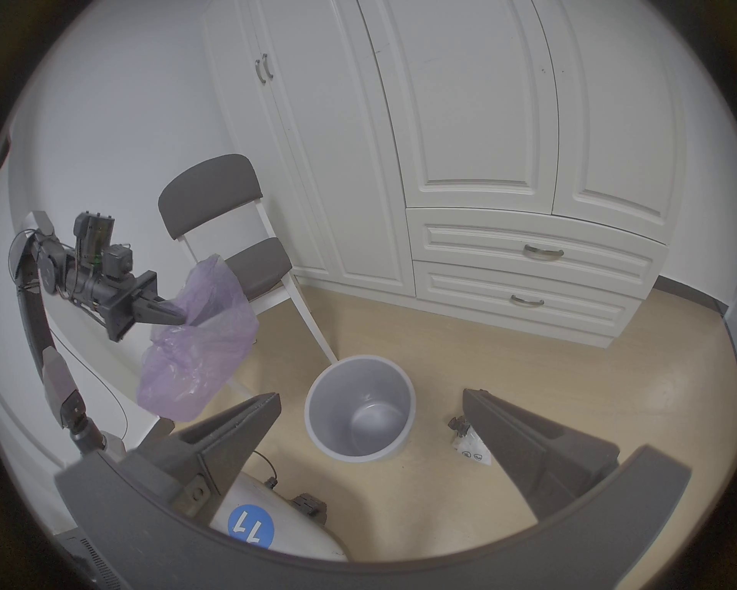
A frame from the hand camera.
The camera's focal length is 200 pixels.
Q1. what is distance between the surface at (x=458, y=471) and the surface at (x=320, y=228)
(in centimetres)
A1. 95.2 centimeters

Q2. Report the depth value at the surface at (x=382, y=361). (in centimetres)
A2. 43.1 centimeters

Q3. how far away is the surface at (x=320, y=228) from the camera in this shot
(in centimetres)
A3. 80.5 centimeters

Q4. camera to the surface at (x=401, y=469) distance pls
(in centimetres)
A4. 41.4 centimeters

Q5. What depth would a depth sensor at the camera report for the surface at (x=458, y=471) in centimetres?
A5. 37.4 centimeters

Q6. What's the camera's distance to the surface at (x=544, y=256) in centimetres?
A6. 42.0 centimeters

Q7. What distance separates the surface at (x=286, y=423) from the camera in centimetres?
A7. 57.4 centimeters

